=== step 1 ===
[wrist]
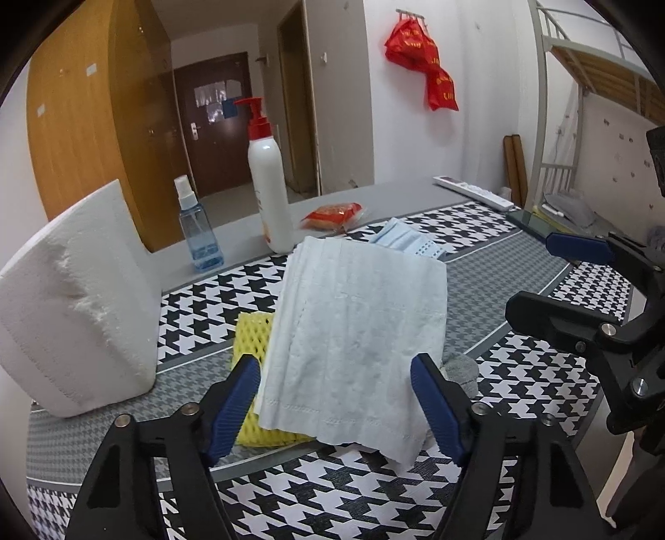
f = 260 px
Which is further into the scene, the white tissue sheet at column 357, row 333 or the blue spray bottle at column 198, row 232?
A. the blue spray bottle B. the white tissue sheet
A
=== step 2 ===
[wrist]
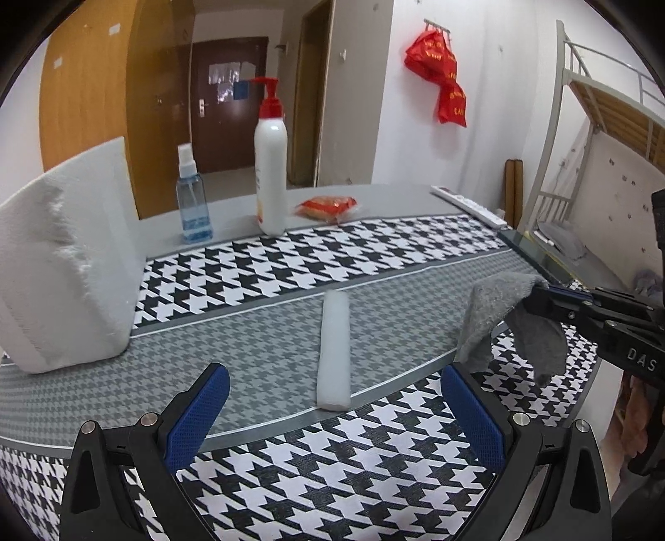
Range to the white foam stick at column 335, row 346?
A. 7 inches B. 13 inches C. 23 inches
A
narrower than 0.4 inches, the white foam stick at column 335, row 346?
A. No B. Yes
A
